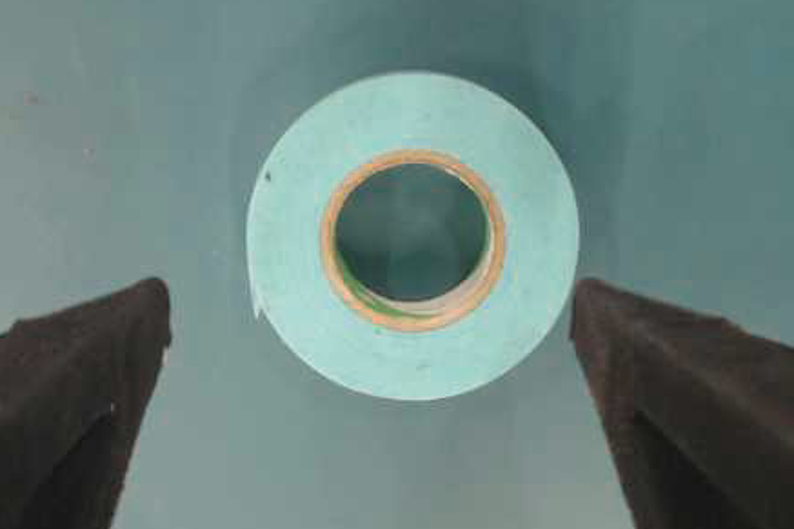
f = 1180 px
the tape at (442,346) est. width (centimetres)	5.3
